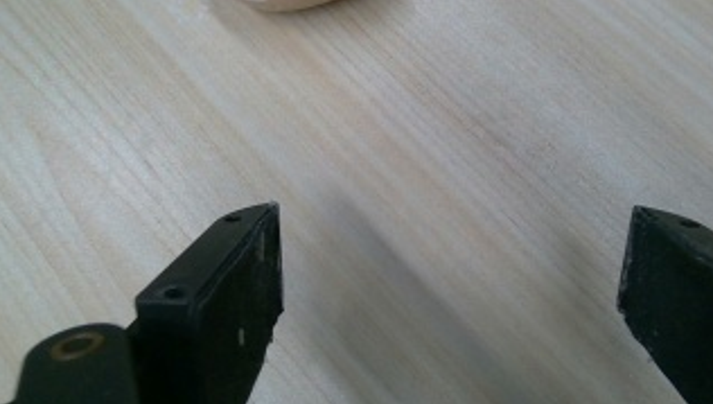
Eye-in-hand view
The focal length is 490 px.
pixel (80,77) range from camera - 14 centimetres
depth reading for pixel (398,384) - 12 centimetres
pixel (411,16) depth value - 13 centimetres
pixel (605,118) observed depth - 12 centimetres
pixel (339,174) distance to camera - 12 centimetres
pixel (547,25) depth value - 12 centimetres
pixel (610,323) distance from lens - 11 centimetres
